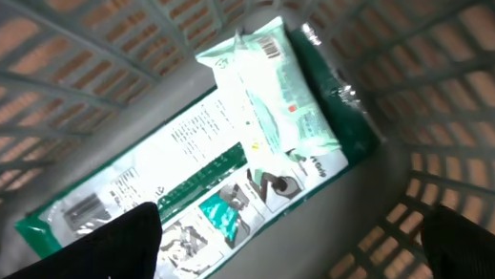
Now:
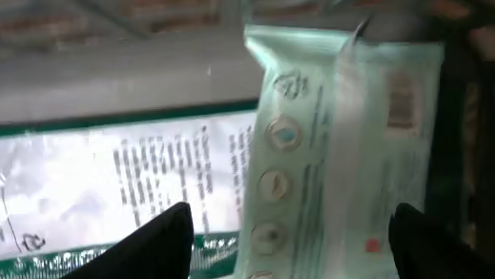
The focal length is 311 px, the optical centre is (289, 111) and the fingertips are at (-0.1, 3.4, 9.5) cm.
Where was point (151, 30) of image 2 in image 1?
[160, 74]
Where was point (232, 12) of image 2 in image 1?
[186, 52]
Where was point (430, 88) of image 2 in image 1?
[280, 35]
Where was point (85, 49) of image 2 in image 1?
[140, 99]
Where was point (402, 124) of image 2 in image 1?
[275, 54]
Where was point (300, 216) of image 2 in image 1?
[254, 111]
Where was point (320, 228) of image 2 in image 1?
[266, 111]
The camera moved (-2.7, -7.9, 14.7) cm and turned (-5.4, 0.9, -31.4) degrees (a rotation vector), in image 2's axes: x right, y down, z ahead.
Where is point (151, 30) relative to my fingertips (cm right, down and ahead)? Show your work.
Match in image 1: (160, 74)
Lens distortion: small
With the camera's turn undone = (160, 74) rotated by (5.4, -0.9, 31.4) degrees = (199, -21)
Shift in y = -21 − 30 = -51 px
Pixels from centre = -21 − 111 = -132 px
Depth = (focal length × move down − pixels from centre × move ahead) / shift = (311 × (-7.9) − (-132) × 14.7) / (-51) = (-2456.9 − (-1940.4)) / (-51) = -516.5 / (-51) = 10.1 cm
Right of the camera = (x − centre x) × depth / focal length = (151 − 289) × 10.1 / 311 = -4.5 cm
Down from the camera = (y − centre y) × depth / focal length = (30 − 111) × 10.1 / 311 = -2.6 cm
From the fingertips = (right, down, depth) − fingertips = (-4.5, -2.6, 10.1) − (-0.1, 3.4, 9.5) = (-4.4, -6.0, 0.6) cm
Is that point where the fingertips would close? no
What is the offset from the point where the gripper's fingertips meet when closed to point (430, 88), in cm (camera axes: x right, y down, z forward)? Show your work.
Match in image 1: (280, 35)
Lens distortion: small
With the camera's turn undone = (280, 35) rotated by (5.4, -0.9, 31.4) degrees = (325, 10)
Shift in x = 325 − 430 = -105 px
Pixels from centre = 325 − 289 = 36 px
Depth = (focal length × move right − pixels from centre × move ahead) / shift = (311 × (-2.7) − 36 × 14.7) / (-105) = (-839.7 − 529.2) / (-105) = -1368.9 / (-105) = 13.0 cm
Right of the camera = (x − centre x) × depth / focal length = (430 − 289) × 13.0 / 311 = 5.9 cm
Down from the camera = (y − centre y) × depth / focal length = (88 − 111) × 13.0 / 311 = -1.0 cm
From the fingertips = (right, down, depth) − fingertips = (5.9, -1.0, 13.0) − (-0.1, 3.4, 9.5) = (6.0, -4.4, 3.5) cm
Is that point where the fingertips would close? no
